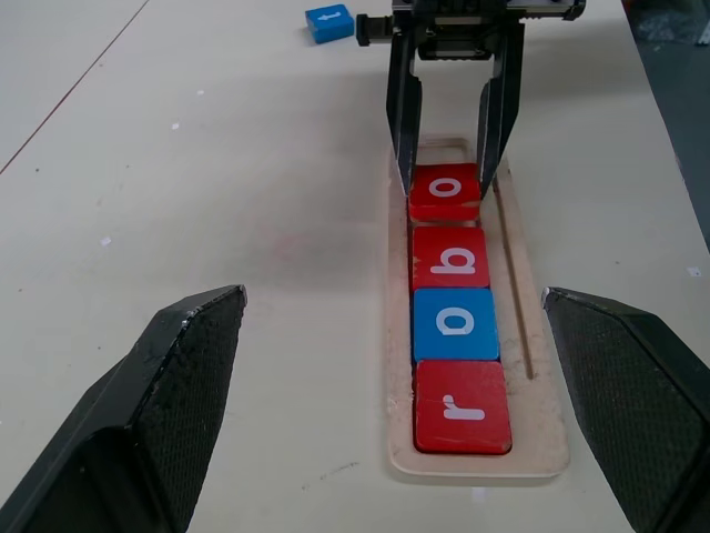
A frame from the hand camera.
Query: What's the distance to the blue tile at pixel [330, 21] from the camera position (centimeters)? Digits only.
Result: 30.6
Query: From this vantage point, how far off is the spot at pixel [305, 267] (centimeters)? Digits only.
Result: 20.1
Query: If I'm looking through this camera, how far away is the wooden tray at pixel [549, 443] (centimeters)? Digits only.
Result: 14.2
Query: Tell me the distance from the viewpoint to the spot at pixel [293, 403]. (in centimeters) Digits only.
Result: 16.5
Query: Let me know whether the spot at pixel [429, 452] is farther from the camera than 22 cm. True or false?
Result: False
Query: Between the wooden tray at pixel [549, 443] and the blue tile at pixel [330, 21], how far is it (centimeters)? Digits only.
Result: 29.8
